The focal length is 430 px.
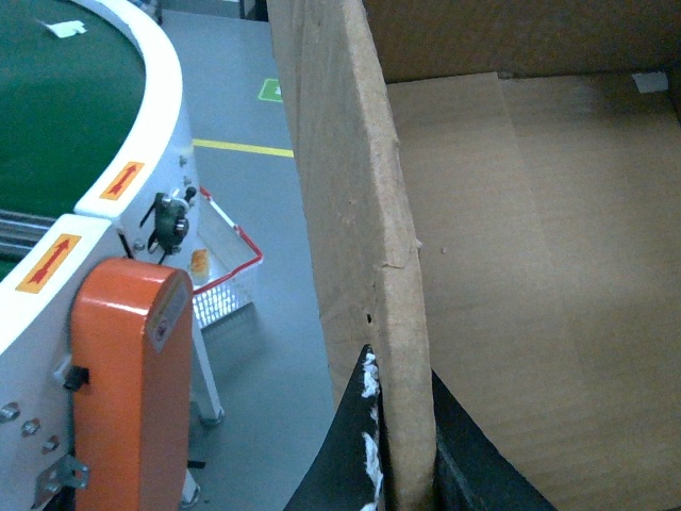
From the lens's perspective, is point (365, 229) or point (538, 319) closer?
point (365, 229)

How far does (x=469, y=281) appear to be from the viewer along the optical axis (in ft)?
0.901

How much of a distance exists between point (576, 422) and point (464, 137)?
199 millimetres

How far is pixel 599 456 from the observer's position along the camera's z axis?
258 millimetres

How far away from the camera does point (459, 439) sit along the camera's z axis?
0.068 metres

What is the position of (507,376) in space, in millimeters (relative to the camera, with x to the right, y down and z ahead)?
(95, 67, 260)

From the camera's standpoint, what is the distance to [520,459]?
246mm

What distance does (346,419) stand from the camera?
70 mm

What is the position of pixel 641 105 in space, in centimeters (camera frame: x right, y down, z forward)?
(22.3, -12.3, 32.8)

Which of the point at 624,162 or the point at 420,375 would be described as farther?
the point at 624,162

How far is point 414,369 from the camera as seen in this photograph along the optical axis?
0.072 meters

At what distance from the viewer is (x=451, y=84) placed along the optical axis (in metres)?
0.308

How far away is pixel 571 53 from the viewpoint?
0.301 metres

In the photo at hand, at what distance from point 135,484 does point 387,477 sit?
19.80 inches

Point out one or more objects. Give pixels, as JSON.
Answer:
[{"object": "conveyor", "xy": [64, 160]}]

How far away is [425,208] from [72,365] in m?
0.388

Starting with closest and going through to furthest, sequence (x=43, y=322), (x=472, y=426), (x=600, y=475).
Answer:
(x=472, y=426) < (x=600, y=475) < (x=43, y=322)

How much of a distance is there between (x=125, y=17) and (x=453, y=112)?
0.881 meters
